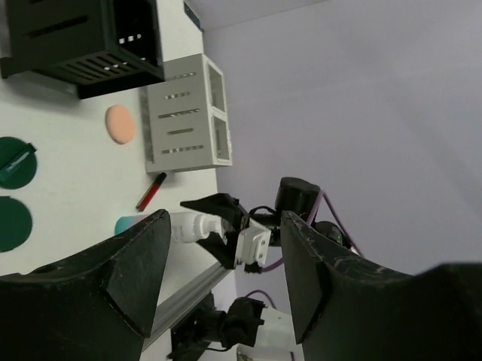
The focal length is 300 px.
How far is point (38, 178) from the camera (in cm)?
32.7
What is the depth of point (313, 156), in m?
0.845
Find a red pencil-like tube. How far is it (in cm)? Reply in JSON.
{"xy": [153, 189], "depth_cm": 52.9}
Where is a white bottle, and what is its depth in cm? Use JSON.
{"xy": [191, 227], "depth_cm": 40.4}
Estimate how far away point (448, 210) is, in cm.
75.0
